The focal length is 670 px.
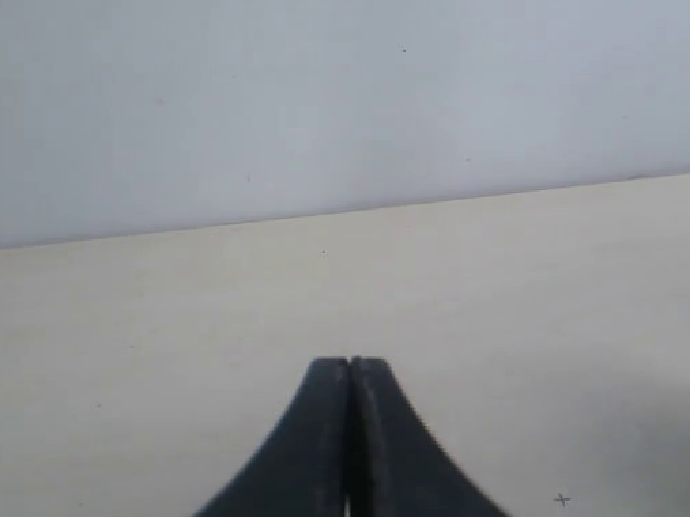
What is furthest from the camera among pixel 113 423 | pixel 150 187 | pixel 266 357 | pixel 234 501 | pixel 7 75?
pixel 150 187

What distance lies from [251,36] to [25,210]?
259 millimetres

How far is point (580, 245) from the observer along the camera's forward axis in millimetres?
652

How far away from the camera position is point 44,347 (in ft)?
1.55

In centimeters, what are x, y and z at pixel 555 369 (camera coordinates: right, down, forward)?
(14.9, 7.8, 47.9)

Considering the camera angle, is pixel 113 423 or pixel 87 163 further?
pixel 87 163

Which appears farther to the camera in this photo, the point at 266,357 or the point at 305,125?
the point at 305,125

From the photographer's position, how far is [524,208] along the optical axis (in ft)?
2.38

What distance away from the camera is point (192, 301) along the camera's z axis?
53.2 centimetres

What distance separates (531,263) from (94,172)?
1.341 feet

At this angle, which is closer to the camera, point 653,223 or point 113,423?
point 113,423

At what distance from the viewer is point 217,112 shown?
0.62m

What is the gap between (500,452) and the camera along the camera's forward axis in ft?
1.33

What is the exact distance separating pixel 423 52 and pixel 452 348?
12.13 inches

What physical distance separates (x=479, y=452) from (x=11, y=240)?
46.4 cm

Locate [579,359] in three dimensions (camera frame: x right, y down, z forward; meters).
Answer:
(0.169, 0.073, 0.489)

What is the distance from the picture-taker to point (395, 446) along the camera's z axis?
0.284ft

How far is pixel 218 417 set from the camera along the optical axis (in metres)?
0.42

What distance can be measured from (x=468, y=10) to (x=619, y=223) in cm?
27.1

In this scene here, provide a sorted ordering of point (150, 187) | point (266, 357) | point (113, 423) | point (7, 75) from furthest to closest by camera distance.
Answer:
point (150, 187), point (7, 75), point (266, 357), point (113, 423)

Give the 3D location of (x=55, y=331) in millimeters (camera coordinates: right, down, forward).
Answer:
(-209, 52, 490)

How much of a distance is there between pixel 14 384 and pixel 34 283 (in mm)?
131

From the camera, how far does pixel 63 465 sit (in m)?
0.38
